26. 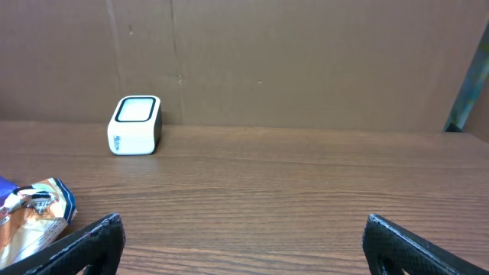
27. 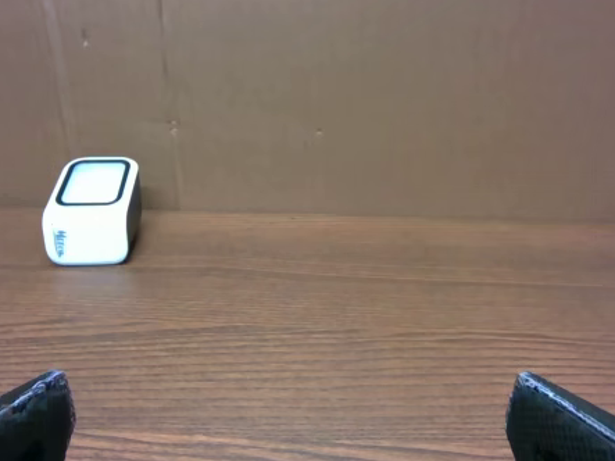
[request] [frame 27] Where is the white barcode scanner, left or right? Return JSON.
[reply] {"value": "left"}
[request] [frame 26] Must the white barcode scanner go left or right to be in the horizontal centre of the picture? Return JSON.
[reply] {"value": "right"}
